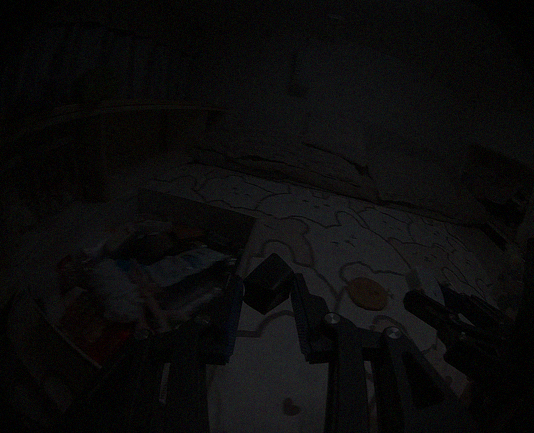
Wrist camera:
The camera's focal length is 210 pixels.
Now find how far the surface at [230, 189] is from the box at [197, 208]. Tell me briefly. Around 39.0cm.
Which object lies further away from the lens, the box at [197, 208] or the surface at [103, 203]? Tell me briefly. the surface at [103, 203]
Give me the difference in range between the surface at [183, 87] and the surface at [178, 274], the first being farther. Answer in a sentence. The gap is 85.3cm.
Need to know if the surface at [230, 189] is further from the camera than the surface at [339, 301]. yes
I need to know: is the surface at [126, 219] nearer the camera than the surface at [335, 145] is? yes
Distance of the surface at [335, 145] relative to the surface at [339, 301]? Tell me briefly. 88.8cm
